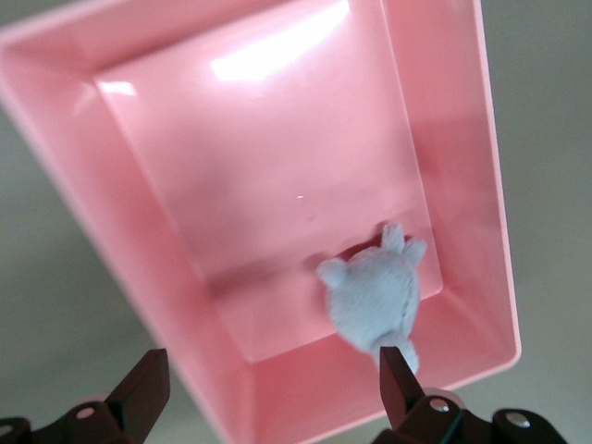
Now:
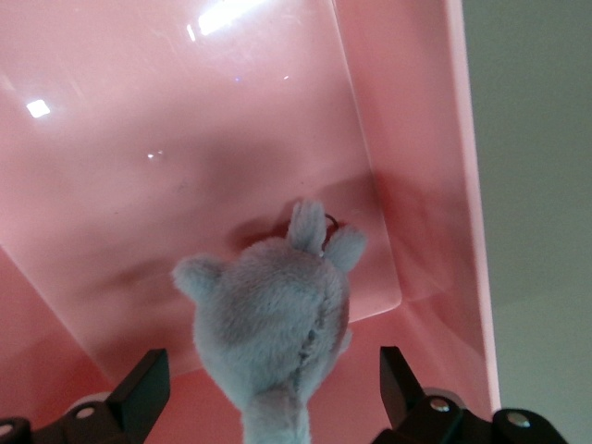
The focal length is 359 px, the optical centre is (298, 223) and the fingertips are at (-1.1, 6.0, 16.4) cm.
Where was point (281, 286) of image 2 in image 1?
[388, 274]
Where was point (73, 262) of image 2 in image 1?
[236, 270]
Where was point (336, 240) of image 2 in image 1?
[408, 247]
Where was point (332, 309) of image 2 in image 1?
[415, 287]
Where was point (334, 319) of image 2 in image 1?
[416, 293]
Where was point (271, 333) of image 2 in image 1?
[385, 301]
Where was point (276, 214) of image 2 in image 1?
[368, 232]
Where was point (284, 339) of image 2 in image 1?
[392, 305]
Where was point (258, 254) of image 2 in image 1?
[370, 256]
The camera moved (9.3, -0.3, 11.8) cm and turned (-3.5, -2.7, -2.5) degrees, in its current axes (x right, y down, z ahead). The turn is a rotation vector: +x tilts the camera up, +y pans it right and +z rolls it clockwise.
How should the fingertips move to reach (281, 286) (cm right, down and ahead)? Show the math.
In image 1: (388, 274)
Lens distortion: small
Corrected for the turn = (388, 274) rotated by (3.5, 2.7, 2.5) degrees = (404, 257)
Parallax in x = 404 - 281 = 123 px
Pixels from centre = 404 - 298 = 106 px
Depth = (focal length * move right - pixels from centre * move ahead) / parallax = (359 * 9.3 - 106 * 11.8) / 123 = (3338.7 - 1250.8) / 123 = 2087.9 / 123 = 17.0 cm
Right of the camera = (x - centre x) * depth / focal length = (281 - 298) * 17.0 / 359 = -0.8 cm
Down from the camera = (y - centre y) * depth / focal length = (286 - 223) * 17.0 / 359 = 3.0 cm
From the fingertips = (right, down, depth) - fingertips = (-0.8, 3.0, 17.0) - (-1.1, 6.0, 16.4) = (0.3, -3.0, 0.6) cm
Between the fingers? no
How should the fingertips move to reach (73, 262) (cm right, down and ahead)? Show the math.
In image 1: (236, 270)
Lens distortion: small
Corrected for the turn = (236, 270) rotated by (3.5, 2.7, 2.5) degrees = (252, 245)
Parallax in x = 252 - 73 = 179 px
Pixels from centre = 252 - 298 = -46 px
Depth = (focal length * move right - pixels from centre * move ahead) / parallax = (359 * 9.3 - (-46) * 11.8) / 179 = (3338.7 - (-542.8)) / 179 = 3881.5 / 179 = 21.7 cm
Right of the camera = (x - centre x) * depth / focal length = (73 - 298) * 21.7 / 359 = -13.6 cm
Down from the camera = (y - centre y) * depth / focal length = (262 - 223) * 21.7 / 359 = 2.4 cm
From the fingertips = (right, down, depth) - fingertips = (-13.6, 2.4, 21.7) - (-1.1, 6.0, 16.4) = (-12.5, -3.6, 5.3) cm
Between the fingers? no
